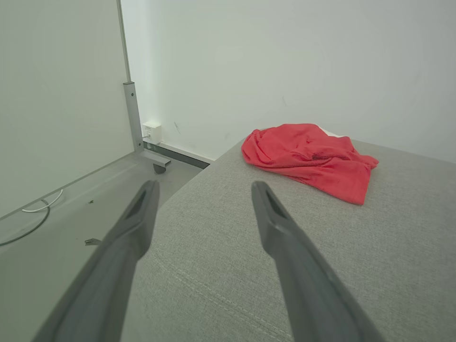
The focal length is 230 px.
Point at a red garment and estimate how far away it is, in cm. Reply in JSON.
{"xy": [313, 158], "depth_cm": 36.0}
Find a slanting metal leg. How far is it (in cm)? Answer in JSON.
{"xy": [159, 160], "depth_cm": 96.8}
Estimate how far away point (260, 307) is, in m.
0.220
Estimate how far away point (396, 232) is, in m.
0.262
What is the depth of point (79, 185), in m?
0.953
